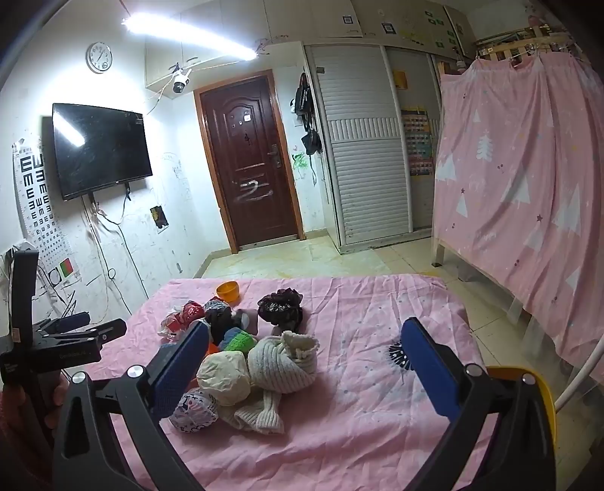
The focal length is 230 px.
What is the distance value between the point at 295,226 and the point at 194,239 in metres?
1.167

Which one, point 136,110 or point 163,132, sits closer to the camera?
point 136,110

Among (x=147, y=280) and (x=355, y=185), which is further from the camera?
(x=355, y=185)

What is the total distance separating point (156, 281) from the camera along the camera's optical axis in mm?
1495

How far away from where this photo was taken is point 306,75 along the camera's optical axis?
153.9 cm

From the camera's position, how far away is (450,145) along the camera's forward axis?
1208 mm

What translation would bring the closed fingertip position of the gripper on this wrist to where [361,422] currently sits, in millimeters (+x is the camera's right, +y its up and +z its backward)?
(47, -101, -24)

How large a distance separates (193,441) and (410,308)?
0.994ft

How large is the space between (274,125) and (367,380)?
2.574 meters

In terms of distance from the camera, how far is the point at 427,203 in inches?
82.47

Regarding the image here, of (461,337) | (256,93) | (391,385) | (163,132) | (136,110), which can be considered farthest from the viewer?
(256,93)

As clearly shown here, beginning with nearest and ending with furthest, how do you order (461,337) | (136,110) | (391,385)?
(391,385) < (461,337) < (136,110)

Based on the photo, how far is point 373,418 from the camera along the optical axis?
0.156 meters

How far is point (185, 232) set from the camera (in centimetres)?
213.6

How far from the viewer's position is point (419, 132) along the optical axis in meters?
1.798

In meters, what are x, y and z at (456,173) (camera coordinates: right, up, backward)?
(1.008, 0.556, -1.207)

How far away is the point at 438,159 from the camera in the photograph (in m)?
1.356

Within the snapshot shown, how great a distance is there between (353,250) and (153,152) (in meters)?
2.091

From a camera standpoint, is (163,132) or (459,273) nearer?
(459,273)

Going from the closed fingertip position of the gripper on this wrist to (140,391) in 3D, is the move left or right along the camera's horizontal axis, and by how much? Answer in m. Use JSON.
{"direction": "left", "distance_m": 0.056}

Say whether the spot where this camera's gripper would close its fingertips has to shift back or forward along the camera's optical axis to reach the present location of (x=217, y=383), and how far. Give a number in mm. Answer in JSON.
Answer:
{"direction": "forward", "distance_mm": 47}

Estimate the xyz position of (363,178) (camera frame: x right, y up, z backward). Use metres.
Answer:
(0.526, 0.702, -1.914)

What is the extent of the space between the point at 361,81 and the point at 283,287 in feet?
6.675

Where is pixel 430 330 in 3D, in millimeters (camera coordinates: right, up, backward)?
(153, -87, -240)

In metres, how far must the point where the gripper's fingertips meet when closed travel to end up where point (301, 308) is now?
0.207

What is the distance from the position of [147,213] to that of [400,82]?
98.48 inches

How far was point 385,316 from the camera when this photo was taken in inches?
11.15
